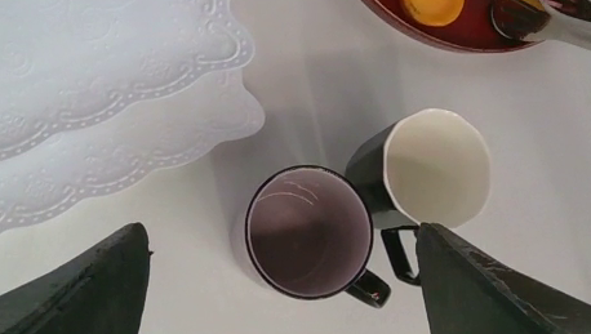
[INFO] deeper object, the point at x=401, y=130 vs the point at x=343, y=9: the point at x=343, y=9
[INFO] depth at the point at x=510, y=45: 53.5 cm
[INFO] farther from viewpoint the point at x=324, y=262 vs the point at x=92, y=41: the point at x=324, y=262
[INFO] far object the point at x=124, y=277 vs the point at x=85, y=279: the point at x=124, y=277
